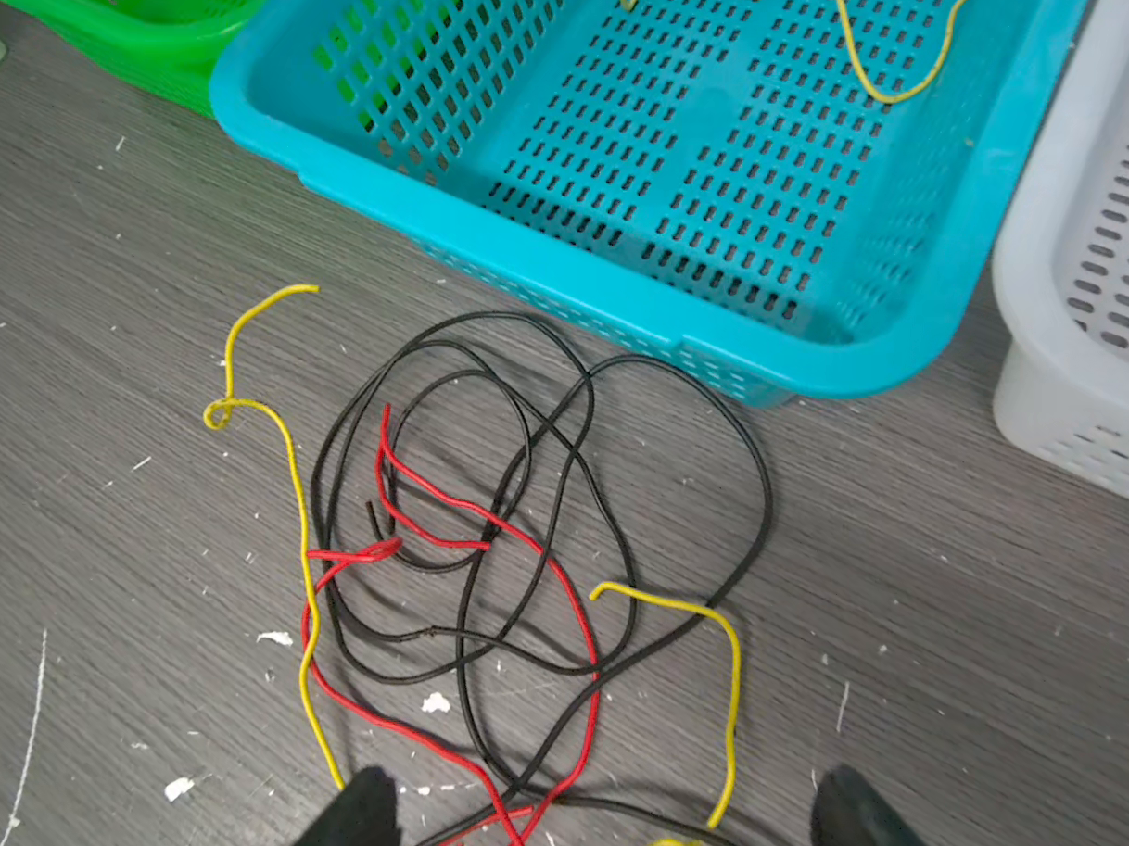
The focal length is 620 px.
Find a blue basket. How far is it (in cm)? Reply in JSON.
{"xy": [658, 166], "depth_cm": 31.0}
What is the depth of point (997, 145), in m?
0.166
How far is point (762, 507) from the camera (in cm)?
25.1
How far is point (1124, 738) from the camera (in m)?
0.209
